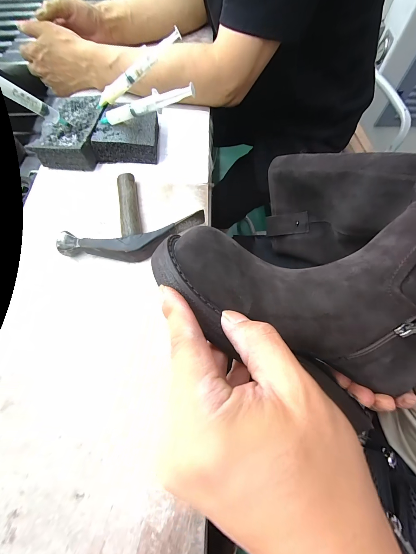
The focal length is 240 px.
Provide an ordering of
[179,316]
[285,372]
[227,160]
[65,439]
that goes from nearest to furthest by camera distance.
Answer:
[285,372] → [179,316] → [65,439] → [227,160]

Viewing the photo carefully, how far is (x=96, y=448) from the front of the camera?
0.209m

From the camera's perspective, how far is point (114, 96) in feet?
1.185

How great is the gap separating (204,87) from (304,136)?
0.363m

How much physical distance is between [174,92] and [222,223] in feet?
1.524

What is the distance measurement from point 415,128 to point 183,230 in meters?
1.488

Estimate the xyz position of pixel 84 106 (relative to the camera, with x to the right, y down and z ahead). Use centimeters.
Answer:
(-19.1, -26.4, 37.4)

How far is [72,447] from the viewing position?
8.25 inches

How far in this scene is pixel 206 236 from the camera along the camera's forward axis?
166 millimetres

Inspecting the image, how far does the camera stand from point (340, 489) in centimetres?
9.2

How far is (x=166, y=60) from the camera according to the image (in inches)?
13.92

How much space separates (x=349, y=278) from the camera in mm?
173

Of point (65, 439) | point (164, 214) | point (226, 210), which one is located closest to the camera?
point (65, 439)

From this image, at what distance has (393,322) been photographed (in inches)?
7.00

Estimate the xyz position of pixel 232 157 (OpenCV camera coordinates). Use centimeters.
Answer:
(13.9, -68.8, 139.2)

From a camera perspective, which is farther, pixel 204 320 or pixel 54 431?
pixel 54 431

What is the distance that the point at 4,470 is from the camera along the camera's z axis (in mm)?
201

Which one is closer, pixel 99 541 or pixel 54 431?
pixel 99 541

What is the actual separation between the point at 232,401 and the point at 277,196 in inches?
14.99

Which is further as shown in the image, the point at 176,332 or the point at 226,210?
the point at 226,210

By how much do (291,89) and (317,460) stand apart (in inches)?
25.34

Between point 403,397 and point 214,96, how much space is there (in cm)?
47.3

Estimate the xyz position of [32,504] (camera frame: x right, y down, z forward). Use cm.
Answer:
(-13.9, 18.1, 19.2)
